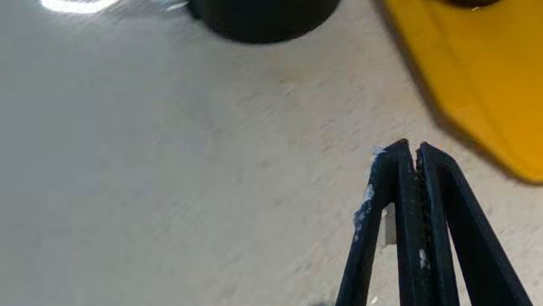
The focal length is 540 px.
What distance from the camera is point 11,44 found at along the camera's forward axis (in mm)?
519

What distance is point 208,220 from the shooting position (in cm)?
38.3

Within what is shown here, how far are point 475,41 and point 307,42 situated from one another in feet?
0.456

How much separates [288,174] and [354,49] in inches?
4.96

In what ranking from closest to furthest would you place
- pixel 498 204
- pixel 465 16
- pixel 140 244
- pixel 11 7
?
pixel 498 204 < pixel 140 244 < pixel 465 16 < pixel 11 7

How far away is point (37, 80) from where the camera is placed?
0.490 m

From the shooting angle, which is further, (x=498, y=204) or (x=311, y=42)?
(x=311, y=42)

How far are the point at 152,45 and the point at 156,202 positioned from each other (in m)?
0.155

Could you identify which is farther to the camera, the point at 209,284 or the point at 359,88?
the point at 359,88

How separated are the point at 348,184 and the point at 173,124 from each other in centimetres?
14.9

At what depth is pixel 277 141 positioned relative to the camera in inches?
16.01

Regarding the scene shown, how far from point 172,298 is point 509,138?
0.258 m

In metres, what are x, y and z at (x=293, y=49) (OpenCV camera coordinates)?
(0.020, -0.086, 0.454)

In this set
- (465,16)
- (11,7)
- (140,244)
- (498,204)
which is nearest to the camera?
(498,204)

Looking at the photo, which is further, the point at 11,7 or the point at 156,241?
the point at 11,7

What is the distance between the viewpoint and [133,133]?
0.439 m

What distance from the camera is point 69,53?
500 mm

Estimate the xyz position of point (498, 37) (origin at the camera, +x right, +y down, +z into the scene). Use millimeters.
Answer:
(185, -95, 414)

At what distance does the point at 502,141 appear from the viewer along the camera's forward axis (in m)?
0.344

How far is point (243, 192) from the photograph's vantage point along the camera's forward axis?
389mm

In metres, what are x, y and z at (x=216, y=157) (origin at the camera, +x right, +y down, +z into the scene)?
(-0.039, 0.004, 0.411)

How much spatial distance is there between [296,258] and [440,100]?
0.486 ft

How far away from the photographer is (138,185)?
411 mm
